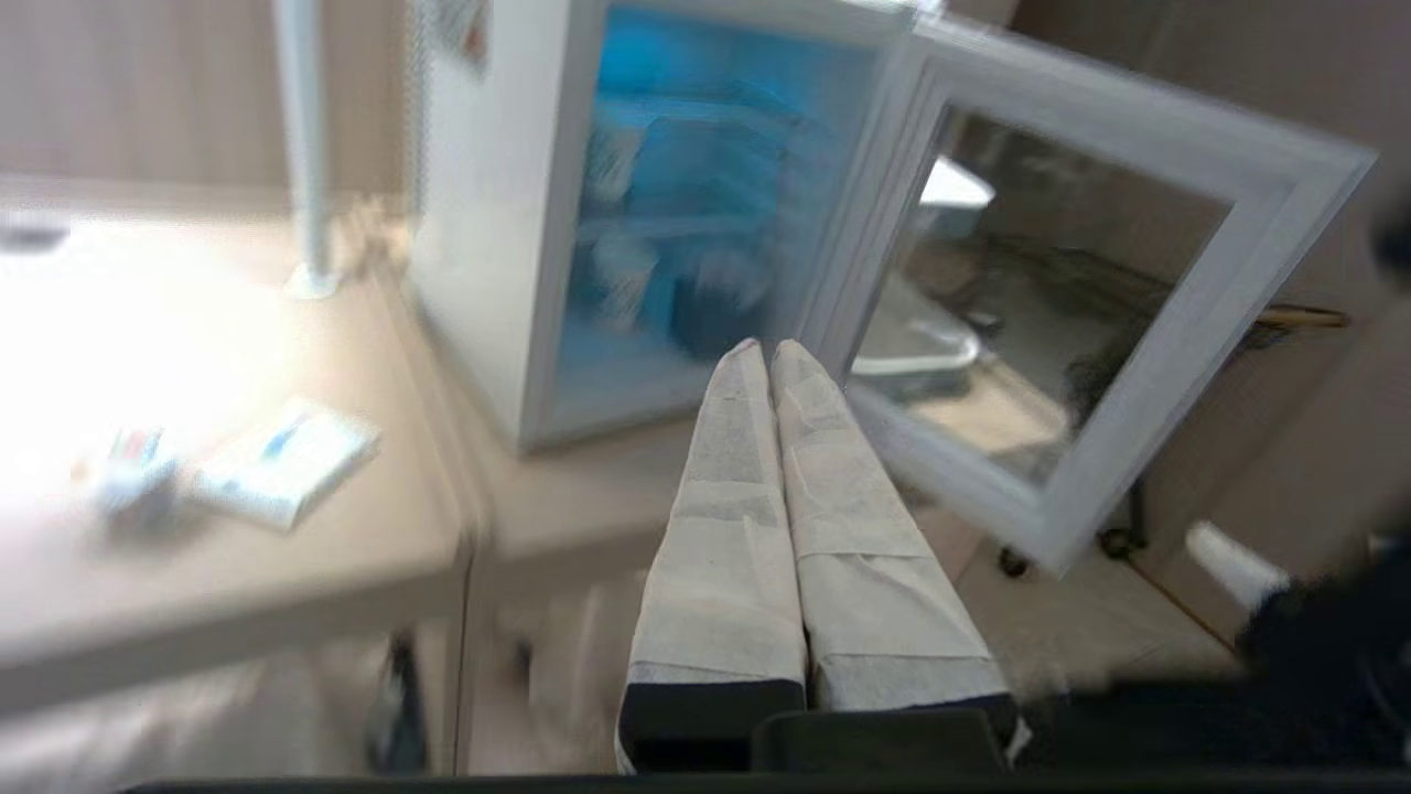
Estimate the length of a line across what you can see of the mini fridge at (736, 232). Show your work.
True size ≈ 78.9 cm
Endpoints: (417, 162), (1236, 342)
Apparent size = √((1236 − 417)² + (342 − 162)²) = 839 px
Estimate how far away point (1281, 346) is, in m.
1.687
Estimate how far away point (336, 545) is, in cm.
58.8
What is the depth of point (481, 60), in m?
0.611
